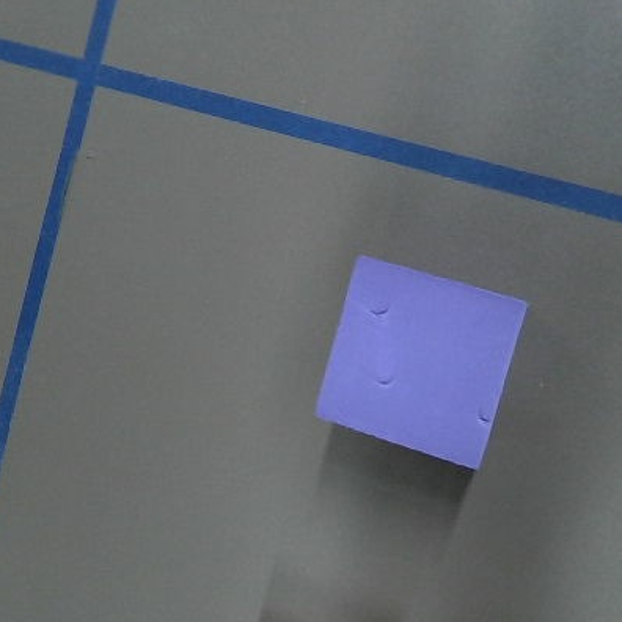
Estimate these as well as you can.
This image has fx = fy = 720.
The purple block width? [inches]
Around 2.4 inches
